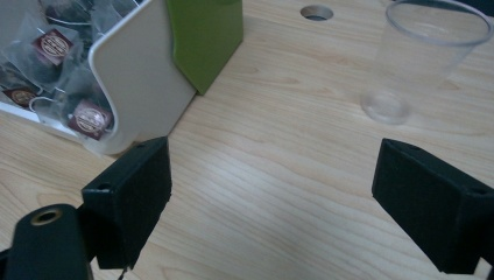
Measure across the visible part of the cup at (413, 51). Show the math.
Physical span ≈ 6.2 cm
Edges: (386, 24), (442, 81)
Apparent span = √((442 - 386)² + (81 - 24)²) = 80 px
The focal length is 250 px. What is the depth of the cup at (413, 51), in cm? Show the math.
Depth = focal length · physical span / apparent span = 250 · 6.2 / 80 = 19.4 cm
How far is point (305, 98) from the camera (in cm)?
27.1
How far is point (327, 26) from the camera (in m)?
0.360
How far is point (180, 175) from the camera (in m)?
0.217
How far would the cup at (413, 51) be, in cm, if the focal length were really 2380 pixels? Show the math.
Depth = focal length · physical span / apparent span = 2380 · 6.2 / 80 = 184.4 cm
